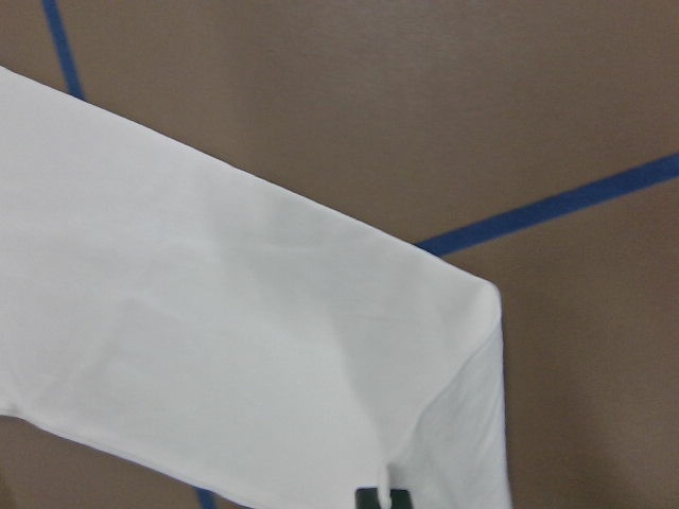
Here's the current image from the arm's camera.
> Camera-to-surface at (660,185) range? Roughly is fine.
22 cm.
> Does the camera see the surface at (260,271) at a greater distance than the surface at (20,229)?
Nope.
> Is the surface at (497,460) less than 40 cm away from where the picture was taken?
Yep.
